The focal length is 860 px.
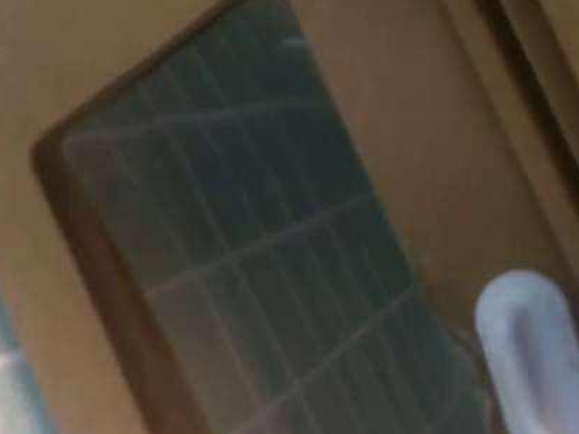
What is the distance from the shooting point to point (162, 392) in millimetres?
191

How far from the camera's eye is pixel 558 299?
0.129 m

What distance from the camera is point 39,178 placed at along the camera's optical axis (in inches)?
7.61

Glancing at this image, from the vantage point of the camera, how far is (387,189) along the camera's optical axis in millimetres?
142

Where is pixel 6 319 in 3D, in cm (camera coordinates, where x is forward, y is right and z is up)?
(22.7, -7.3, -2.7)

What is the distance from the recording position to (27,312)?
20.4cm

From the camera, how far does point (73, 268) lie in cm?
19.2

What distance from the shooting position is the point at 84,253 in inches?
7.63

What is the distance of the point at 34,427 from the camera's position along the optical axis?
22.1cm

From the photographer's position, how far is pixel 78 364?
0.197 m
